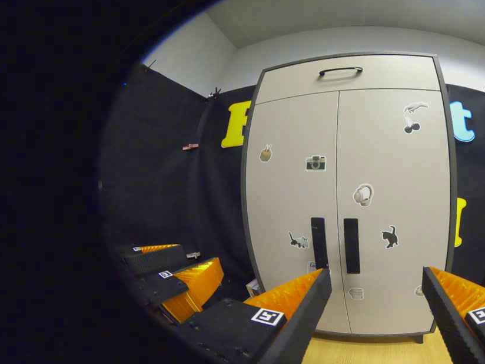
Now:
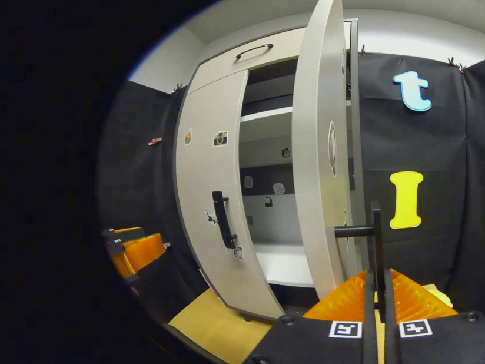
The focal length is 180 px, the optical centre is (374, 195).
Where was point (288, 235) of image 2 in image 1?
hidden
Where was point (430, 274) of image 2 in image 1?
hidden
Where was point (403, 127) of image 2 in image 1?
hidden
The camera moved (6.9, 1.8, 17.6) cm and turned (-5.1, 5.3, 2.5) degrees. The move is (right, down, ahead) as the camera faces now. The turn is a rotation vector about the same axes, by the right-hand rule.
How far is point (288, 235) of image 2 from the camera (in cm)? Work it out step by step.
In image 1: hidden, so can't triangulate
Depth by eye ≈ 59.1 cm
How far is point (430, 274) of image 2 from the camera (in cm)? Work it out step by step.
In image 1: hidden, so can't triangulate
Depth by eye ≈ 82.0 cm
